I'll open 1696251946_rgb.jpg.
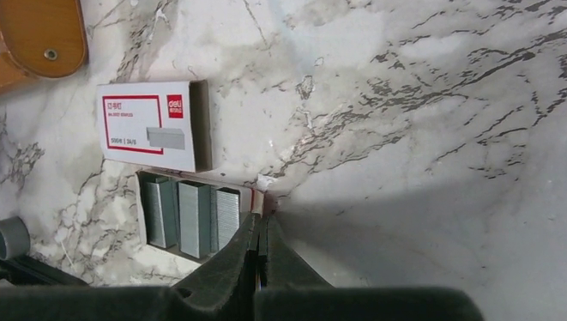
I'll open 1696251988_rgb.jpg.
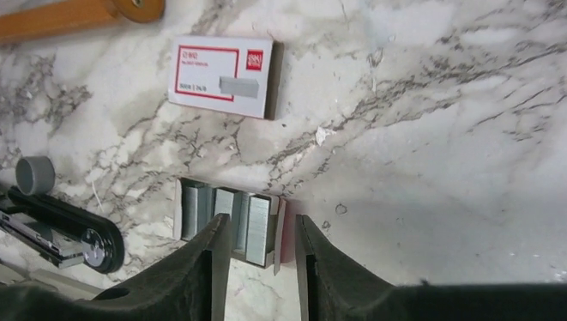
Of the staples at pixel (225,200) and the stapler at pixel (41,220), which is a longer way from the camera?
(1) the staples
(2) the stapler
(2)
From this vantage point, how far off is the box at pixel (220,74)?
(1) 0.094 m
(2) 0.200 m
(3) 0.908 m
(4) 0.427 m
(2)
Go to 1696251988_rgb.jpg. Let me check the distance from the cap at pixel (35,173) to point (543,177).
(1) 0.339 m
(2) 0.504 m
(1)
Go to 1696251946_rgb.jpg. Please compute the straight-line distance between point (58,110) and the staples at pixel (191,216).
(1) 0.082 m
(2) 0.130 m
(2)
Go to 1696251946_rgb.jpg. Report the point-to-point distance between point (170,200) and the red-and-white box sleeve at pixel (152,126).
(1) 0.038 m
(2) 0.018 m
(1)
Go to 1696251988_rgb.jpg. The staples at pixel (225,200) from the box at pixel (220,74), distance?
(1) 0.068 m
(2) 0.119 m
(1)
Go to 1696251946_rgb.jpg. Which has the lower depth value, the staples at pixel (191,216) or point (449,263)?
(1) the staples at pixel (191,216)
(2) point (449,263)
(2)
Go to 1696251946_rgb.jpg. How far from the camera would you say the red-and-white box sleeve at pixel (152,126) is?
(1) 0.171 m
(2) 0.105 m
(1)
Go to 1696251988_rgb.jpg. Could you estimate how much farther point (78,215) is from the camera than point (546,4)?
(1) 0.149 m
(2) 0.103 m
(1)
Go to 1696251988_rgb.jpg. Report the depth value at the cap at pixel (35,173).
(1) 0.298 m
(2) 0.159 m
(1)
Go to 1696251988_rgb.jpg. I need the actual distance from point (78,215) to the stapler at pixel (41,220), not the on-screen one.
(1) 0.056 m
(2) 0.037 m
(2)
